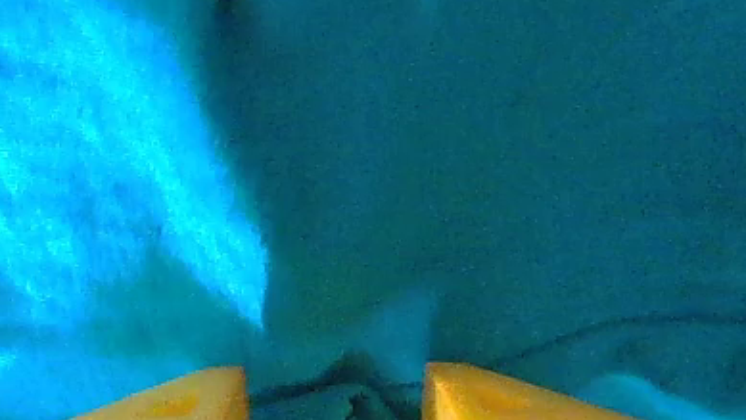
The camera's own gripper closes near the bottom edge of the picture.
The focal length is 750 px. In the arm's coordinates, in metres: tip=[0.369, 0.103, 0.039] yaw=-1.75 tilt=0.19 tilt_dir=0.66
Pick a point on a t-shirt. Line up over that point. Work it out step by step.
T-shirt: at (572, 41)
Where the gripper would land: (344, 365)
Error right in the picture ≈ 0.028 m
Error up in the picture ≈ 0.042 m
Picture right, in the arm's axes = (cos(yaw), sin(yaw)) = (cos(-1.75), sin(-1.75)) = (-0.178, -0.984)
Picture up, in the arm's axes = (-sin(yaw), cos(yaw)) = (0.984, -0.178)
Move = error right · picture right + error up · picture up = 0.028 · (-0.178, -0.984) + 0.042 · (0.984, -0.178) = (0.036, -0.035) m
Goal = tip + move = (0.369, 0.103) + (0.036, -0.035) = (0.405, 0.068) m
Length of the move = √(0.036² + (-0.035)²) = 0.050 m
Already lined up (within 0.02 m)? 0.050 ≥ 0.02, so no
